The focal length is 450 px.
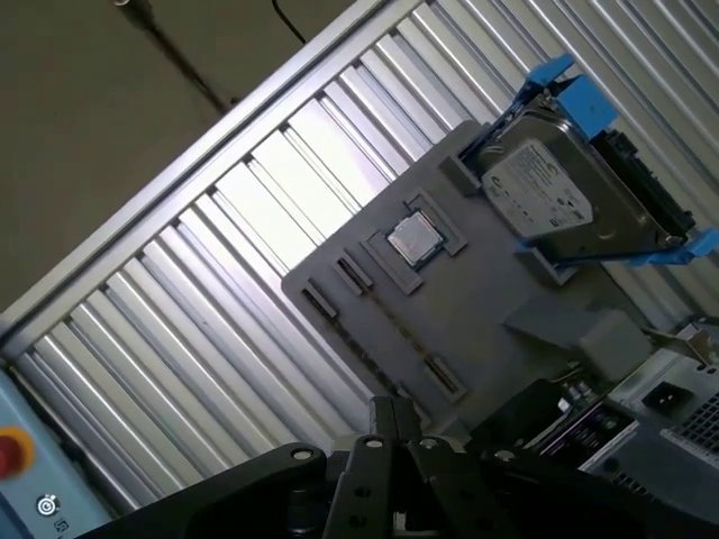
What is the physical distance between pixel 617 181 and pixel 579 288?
0.550 ft

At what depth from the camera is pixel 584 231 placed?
0.264 metres

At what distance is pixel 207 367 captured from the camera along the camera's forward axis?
0.364 metres

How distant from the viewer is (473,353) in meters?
0.358

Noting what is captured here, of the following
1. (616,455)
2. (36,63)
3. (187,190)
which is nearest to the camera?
(616,455)

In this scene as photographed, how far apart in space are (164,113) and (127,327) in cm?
82.6

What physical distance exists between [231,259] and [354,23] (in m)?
0.217

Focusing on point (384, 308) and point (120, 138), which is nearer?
point (384, 308)

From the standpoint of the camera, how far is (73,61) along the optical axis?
3.351 ft

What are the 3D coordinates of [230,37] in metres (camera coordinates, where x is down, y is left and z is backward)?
(-0.550, 0.301, -1.024)

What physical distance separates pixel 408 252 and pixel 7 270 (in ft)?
3.593

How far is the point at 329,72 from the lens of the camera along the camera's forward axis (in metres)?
0.360

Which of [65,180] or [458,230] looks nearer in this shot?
[458,230]

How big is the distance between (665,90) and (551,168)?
21.1 centimetres

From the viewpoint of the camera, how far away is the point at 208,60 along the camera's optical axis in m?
1.022

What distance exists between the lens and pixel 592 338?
0.223 m

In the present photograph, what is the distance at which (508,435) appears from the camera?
0.297m

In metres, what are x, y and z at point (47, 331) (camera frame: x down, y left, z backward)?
(0.048, 0.258, -0.363)

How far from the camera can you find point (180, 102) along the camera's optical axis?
102.4 centimetres

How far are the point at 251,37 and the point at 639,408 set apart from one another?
41.58 inches

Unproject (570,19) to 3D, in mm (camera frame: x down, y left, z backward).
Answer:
(-210, -173, -363)

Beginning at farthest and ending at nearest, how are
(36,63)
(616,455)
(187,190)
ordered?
1. (36,63)
2. (187,190)
3. (616,455)

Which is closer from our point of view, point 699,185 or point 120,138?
point 699,185
